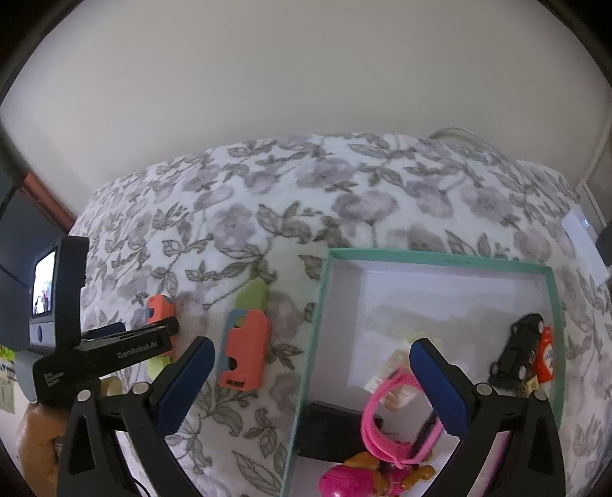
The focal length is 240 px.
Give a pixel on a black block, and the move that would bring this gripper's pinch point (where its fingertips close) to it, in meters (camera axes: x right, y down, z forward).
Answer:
(329, 428), offset (0.012, 0.067, -0.003)

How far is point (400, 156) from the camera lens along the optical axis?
0.273m

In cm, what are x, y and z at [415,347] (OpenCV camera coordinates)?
(5.0, 3.7, 9.8)

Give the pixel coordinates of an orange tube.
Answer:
[545,356]

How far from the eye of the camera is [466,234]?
20.4 centimetres

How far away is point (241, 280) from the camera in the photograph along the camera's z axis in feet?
0.752

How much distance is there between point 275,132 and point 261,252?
25.9cm

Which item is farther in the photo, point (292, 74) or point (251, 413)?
point (292, 74)

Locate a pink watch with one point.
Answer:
(394, 413)

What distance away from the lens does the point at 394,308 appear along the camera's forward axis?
184mm

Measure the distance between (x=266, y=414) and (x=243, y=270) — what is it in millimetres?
140

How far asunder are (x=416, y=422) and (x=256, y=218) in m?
0.259

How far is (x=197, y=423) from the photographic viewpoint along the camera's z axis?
166 mm

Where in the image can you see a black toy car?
(516, 352)

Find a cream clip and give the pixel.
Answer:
[396, 363]

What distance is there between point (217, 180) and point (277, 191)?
118 mm

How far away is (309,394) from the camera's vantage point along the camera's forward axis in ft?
0.499

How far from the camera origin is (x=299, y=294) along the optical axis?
0.210m

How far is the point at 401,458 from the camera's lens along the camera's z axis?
98mm

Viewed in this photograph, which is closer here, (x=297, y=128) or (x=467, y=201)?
(x=467, y=201)

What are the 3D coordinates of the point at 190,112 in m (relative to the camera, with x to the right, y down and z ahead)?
(-0.232, -0.305, 0.339)

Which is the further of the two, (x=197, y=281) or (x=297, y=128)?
(x=297, y=128)

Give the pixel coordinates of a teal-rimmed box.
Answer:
[557, 329]
